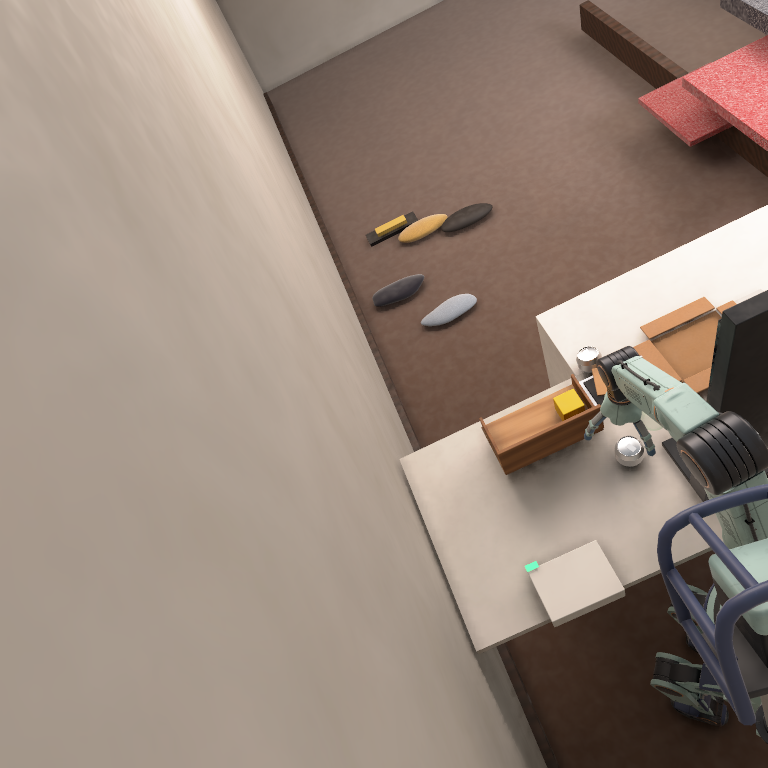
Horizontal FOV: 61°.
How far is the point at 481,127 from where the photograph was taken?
3936 mm

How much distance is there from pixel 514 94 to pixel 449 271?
1434 mm

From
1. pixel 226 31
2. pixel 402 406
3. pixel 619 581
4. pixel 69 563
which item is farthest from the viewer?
pixel 226 31

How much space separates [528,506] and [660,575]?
0.901 m

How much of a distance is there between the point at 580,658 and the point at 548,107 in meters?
3.051

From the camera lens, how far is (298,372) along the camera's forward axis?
1.063m

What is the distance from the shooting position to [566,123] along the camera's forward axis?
371.1cm

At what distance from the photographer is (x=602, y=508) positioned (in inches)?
63.98

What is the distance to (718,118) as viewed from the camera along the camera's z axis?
3070mm

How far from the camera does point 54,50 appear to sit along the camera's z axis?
623mm

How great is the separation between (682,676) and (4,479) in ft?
6.101

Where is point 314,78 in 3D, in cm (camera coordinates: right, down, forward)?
(-52.2, -229.4, 488.6)

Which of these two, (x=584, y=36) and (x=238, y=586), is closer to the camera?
(x=238, y=586)

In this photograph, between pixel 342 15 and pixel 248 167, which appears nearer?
pixel 248 167

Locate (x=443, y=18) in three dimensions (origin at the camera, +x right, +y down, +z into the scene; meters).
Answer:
(0.436, -2.676, 4.765)

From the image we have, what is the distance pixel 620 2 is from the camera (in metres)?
4.178

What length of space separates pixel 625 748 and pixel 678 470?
1.015 meters

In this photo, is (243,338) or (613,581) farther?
(613,581)

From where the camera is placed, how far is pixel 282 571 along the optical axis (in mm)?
564

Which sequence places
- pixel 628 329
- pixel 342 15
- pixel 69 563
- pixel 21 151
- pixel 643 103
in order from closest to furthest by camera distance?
pixel 69 563, pixel 21 151, pixel 628 329, pixel 643 103, pixel 342 15

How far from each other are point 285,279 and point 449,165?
2.709 meters

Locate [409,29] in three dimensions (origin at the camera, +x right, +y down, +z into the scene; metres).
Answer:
(0.189, -2.633, 4.834)

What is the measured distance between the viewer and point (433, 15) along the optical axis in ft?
15.858
